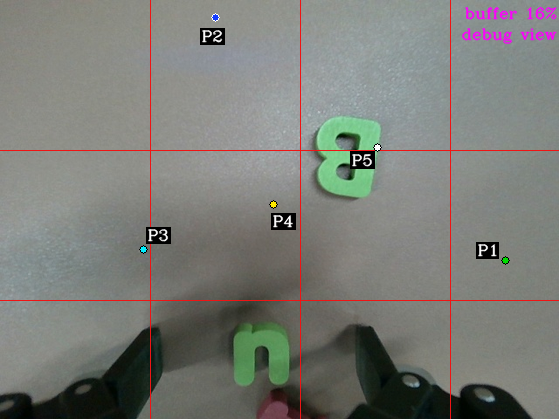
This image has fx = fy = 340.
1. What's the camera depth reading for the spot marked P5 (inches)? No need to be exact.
6 inches
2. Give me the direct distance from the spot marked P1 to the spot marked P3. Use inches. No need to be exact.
6 inches
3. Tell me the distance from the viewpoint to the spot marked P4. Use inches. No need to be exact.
6 inches
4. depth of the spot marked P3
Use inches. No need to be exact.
6 inches
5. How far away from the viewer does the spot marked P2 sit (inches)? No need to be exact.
5 inches
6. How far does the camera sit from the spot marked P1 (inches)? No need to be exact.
6 inches
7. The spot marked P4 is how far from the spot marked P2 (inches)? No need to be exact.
3 inches
